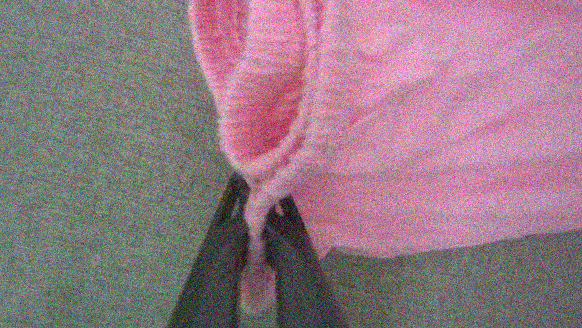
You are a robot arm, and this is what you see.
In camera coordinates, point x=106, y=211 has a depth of 11 centimetres.
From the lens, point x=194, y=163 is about 12 centimetres away.
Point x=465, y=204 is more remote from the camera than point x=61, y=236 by 4 centimetres.
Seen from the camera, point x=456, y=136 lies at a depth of 14 centimetres.
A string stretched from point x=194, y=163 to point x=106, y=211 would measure 4 centimetres.
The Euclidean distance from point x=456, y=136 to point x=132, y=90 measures 14 centimetres.
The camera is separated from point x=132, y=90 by 11 centimetres.
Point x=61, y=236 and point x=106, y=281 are 2 centimetres apart.
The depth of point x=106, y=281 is 11 centimetres.
